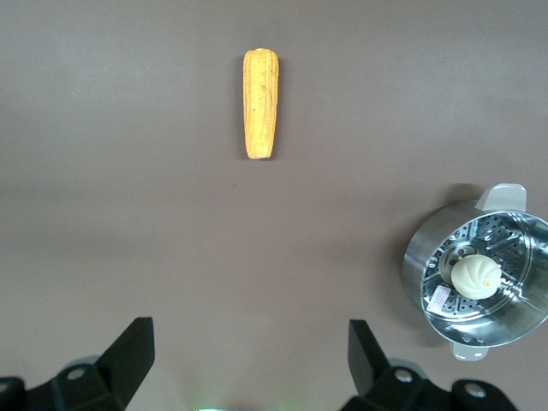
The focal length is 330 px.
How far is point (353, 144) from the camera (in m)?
0.541
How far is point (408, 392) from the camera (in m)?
0.096
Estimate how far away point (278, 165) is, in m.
0.545
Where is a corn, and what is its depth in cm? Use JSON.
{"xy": [261, 66], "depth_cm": 46.3}
